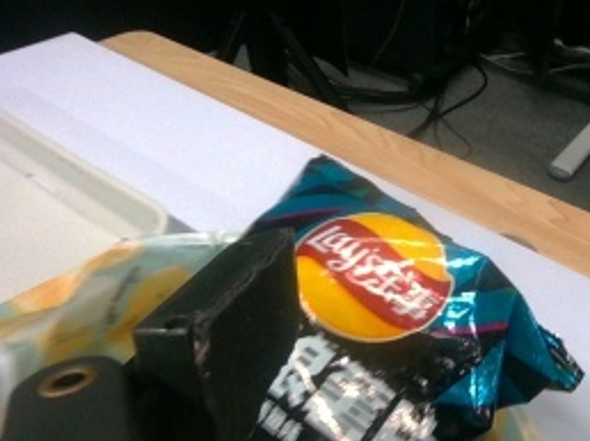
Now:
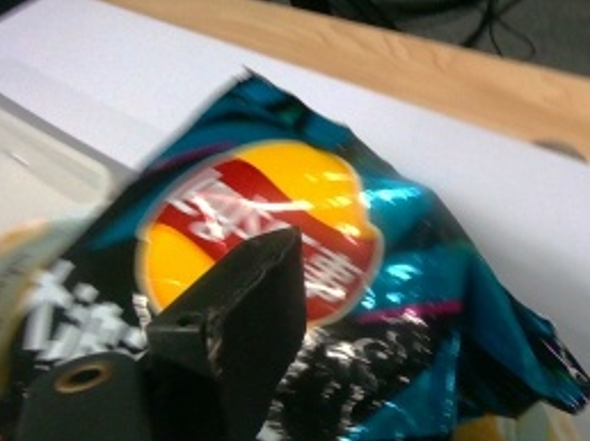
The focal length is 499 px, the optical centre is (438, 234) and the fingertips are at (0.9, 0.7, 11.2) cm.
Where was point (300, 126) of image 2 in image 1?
[372, 202]
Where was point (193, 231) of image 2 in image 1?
[329, 265]
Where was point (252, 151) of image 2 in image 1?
[358, 216]
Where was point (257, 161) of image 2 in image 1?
[367, 223]
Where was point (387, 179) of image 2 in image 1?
[456, 247]
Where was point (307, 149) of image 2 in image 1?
[402, 220]
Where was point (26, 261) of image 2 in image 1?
[140, 272]
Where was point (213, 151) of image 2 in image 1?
[326, 212]
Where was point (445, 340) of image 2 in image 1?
[494, 347]
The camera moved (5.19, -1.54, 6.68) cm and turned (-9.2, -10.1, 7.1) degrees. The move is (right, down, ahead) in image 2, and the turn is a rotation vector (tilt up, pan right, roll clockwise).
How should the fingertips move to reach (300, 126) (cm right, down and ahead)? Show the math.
Same point in image 1: (372, 202)
Lens distortion: small
Corrected for the turn = (372, 202) rotated by (9.2, 10.1, -7.1) degrees = (451, 124)
Shift in x = 451 - 300 = 151 px
Pixels from centre = 451 - 438 = 13 px
Depth = (focal length * move right - pixels from centre * move ahead) / shift = (499 * 5.19 - 13 * 6.68) / 151 = (2589.81 - 86.84) / 151 = 2502.97 / 151 = 16.6 cm
Right of the camera = (x - centre x) * depth / focal length = (300 - 438) * 16.6 / 499 = -4.6 cm
Down from the camera = (y - centre y) * depth / focal length = (126 - 234) * 16.6 / 499 = -3.6 cm
Offset = (right, down, depth) - fingertips = (-4.6, -3.6, 16.6) - (0.9, 0.7, 11.2) = (-5.5, -4.3, 5.4) cm
If I closed now, would that point be between the fingertips? no
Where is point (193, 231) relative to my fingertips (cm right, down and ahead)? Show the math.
Same point in image 1: (329, 265)
Lens distortion: small
Corrected for the turn = (329, 265) rotated by (9.2, 10.1, -7.1) degrees = (418, 192)
Shift in x = 418 - 193 = 225 px
Pixels from centre = 418 - 438 = -20 px
Depth = (focal length * move right - pixels from centre * move ahead) / shift = (499 * 5.19 - (-20) * 6.68) / 225 = (2589.81 - (-133.6)) / 225 = 2723.41 / 225 = 12.1 cm
Right of the camera = (x - centre x) * depth / focal length = (193 - 438) * 12.1 / 499 = -5.9 cm
Down from the camera = (y - centre y) * depth / focal length = (231 - 234) * 12.1 / 499 = -0.1 cm
Offset = (right, down, depth) - fingertips = (-5.9, -0.1, 12.1) - (0.9, 0.7, 11.2) = (-6.8, -0.8, 0.9) cm
If I closed now, would that point be between the fingertips? no
